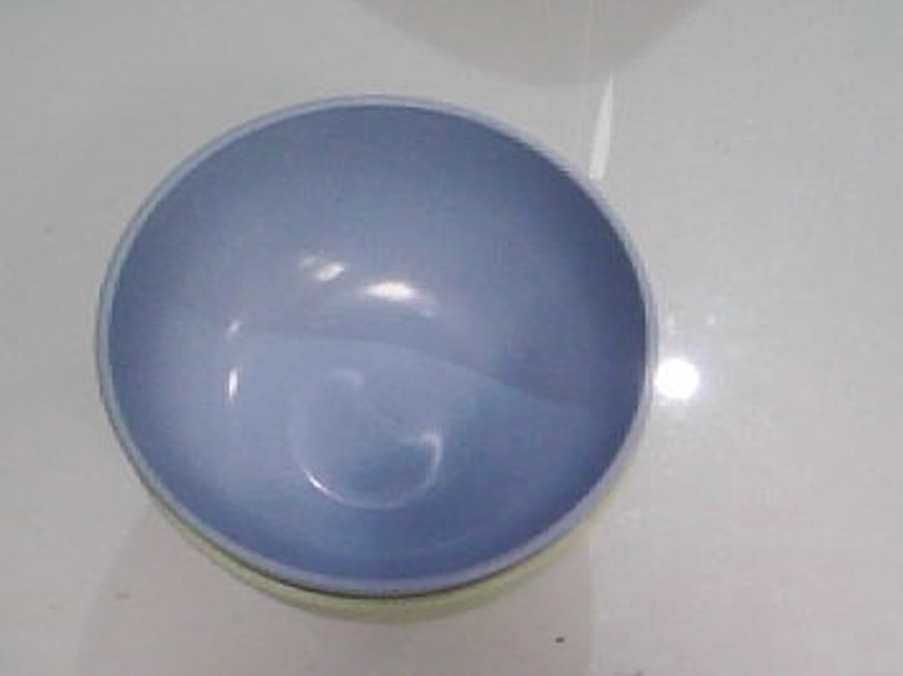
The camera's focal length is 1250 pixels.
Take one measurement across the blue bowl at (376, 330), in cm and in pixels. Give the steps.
Physical span ≈ 13.3 cm
Edge pixels: (100, 349), (651, 349)
Span in the image = 651 − 100 = 551 px
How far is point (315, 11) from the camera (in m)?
0.45
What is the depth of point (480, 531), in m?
0.33
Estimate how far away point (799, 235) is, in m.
0.41
